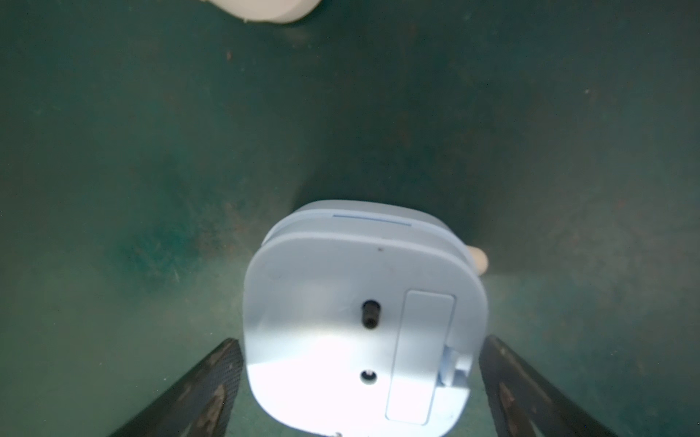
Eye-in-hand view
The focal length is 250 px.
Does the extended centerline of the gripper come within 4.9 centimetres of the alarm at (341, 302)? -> yes
